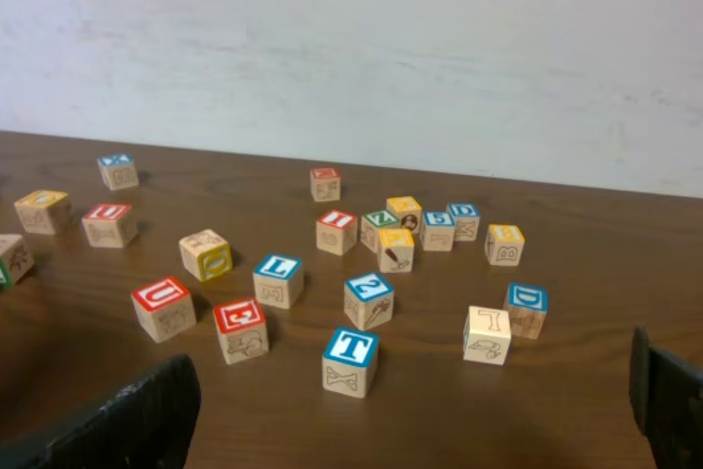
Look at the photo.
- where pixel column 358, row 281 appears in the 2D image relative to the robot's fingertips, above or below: Above.
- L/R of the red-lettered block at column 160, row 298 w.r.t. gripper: Left.
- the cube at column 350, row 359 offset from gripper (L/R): 0.04 m to the left.
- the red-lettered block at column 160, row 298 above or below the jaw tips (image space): Above.
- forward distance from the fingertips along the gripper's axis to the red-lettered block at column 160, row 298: 0.18 m.
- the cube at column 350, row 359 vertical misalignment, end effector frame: 0.11 m down.
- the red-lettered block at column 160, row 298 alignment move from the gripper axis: 0.18 m to the left, then 0.10 m down.
